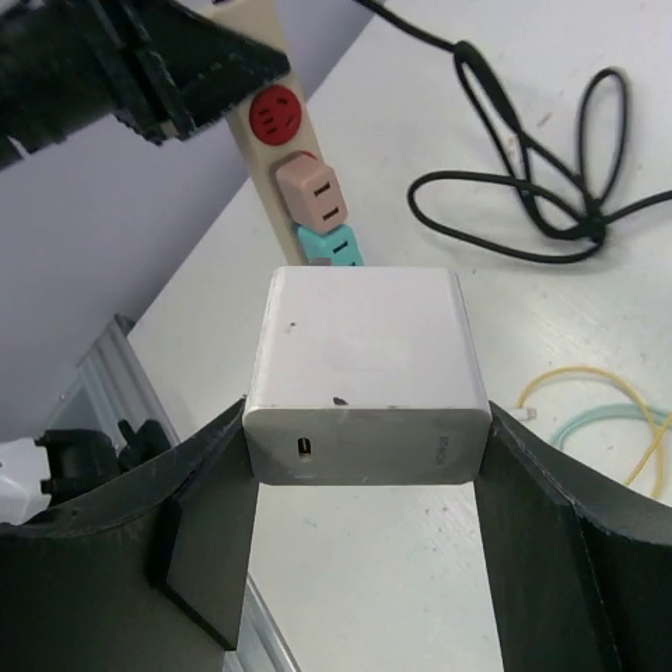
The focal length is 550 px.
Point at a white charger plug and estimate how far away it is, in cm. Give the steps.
Location: (367, 395)
Edges: (254, 375), (480, 375)
Size in the image = 480 − 254 = 226 px
Physical size ≈ 5.2 cm
Depth = focal length × physical size ÷ size in the image = 550 × 5.2 ÷ 226 = 12.7 cm
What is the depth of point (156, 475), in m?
0.091
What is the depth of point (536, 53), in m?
0.525
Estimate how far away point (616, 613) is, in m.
0.061
